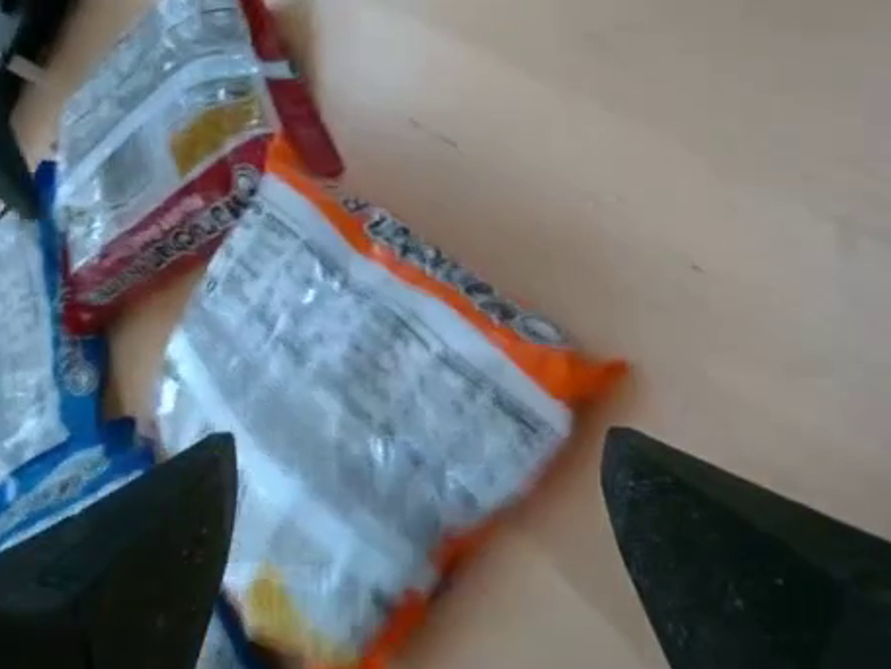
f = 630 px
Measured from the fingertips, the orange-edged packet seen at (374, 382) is 4.2 cm away.
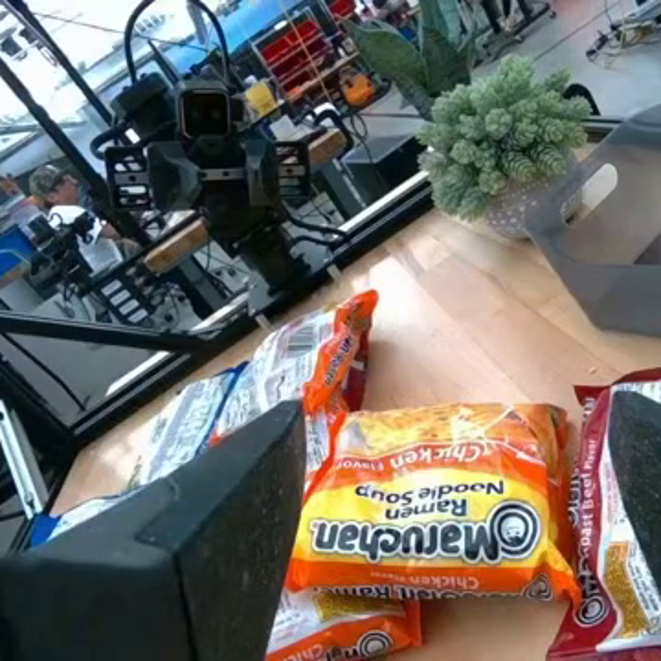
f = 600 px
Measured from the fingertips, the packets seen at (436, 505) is 16.1 cm away.
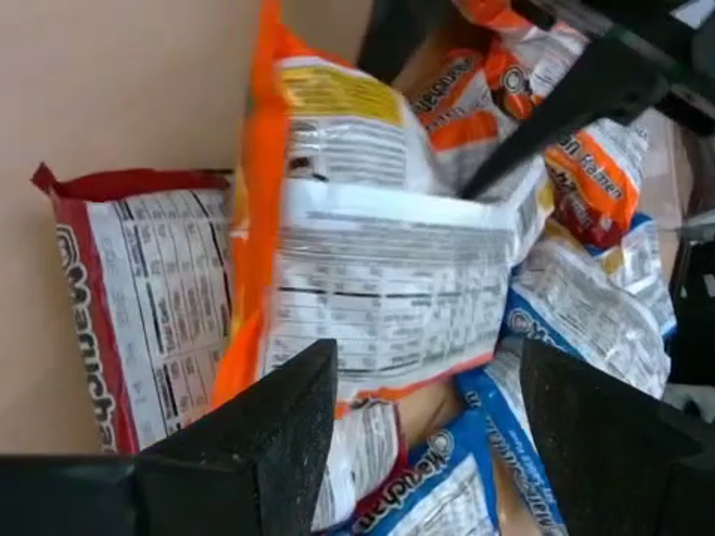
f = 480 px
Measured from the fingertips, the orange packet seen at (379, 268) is 4.8 cm away.
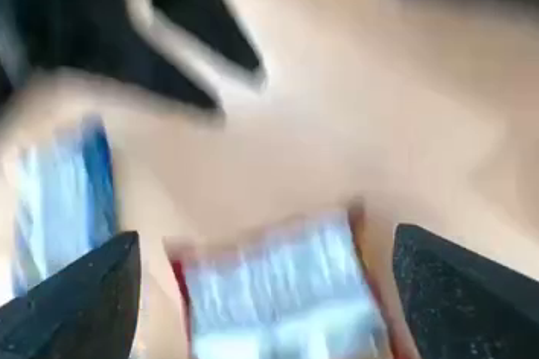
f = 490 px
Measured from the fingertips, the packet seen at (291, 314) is 18.3 cm away.
